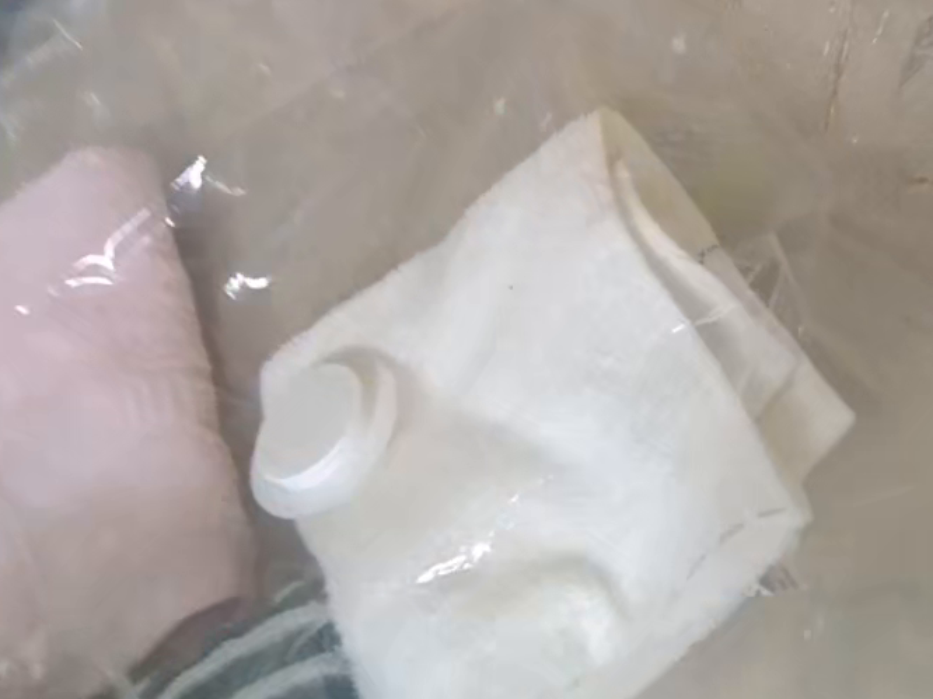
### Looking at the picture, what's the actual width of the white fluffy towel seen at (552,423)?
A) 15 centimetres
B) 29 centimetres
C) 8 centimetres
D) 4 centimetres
A)

